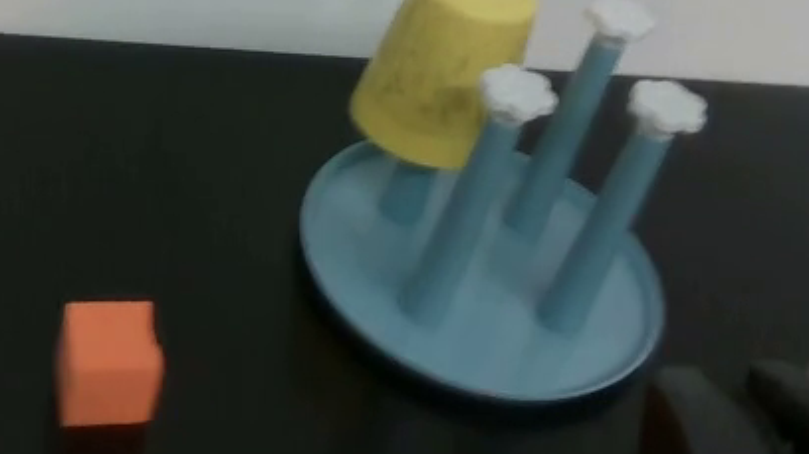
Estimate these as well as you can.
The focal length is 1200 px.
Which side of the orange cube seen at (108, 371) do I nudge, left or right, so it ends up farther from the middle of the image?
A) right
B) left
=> A
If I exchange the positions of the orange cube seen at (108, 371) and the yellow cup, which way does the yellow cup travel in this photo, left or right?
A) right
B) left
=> B
